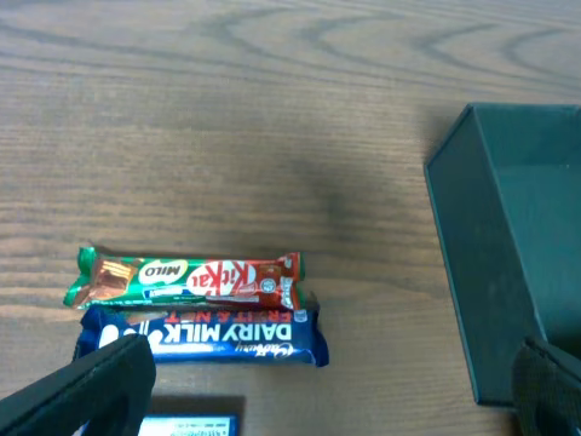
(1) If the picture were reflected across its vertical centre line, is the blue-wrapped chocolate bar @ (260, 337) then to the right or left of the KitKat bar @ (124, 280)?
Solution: left
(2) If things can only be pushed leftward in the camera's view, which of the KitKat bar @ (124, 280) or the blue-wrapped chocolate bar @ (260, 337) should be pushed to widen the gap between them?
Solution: the KitKat bar
